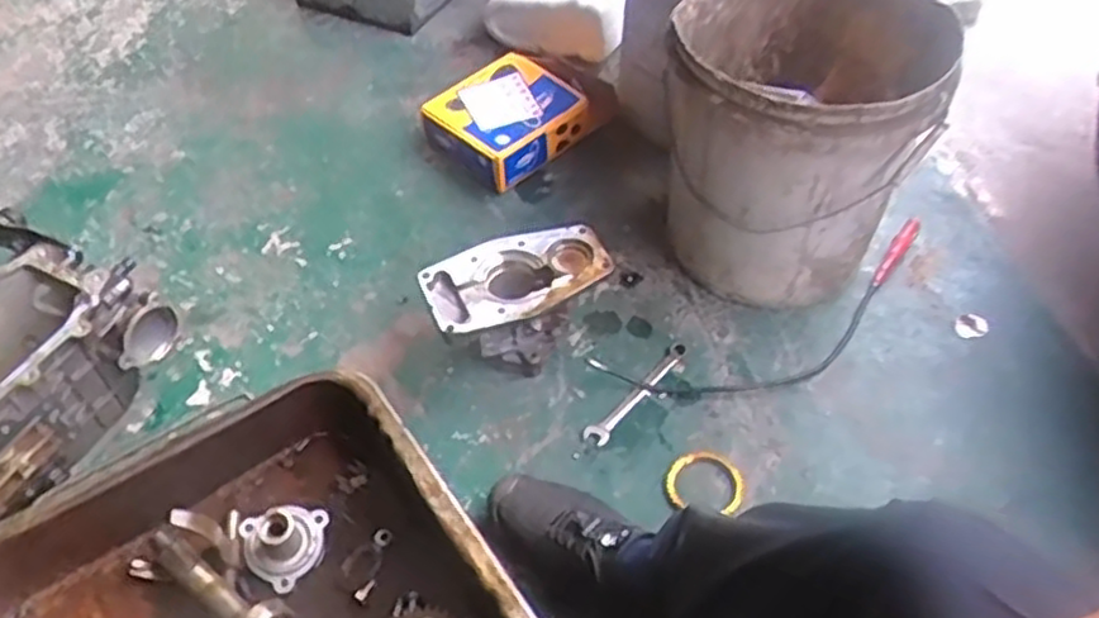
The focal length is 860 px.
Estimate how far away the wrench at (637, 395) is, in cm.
99.4
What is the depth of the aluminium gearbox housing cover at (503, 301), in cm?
99.3
